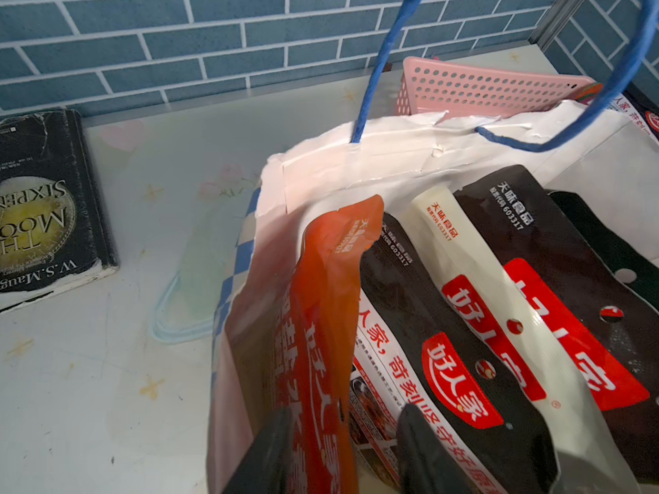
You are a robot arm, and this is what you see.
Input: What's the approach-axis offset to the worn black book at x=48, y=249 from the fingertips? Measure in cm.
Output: 23.3 cm.
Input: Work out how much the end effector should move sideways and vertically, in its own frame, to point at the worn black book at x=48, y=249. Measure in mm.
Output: Left by 315 mm, down by 83 mm.
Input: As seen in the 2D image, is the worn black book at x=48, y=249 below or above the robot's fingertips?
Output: Above.
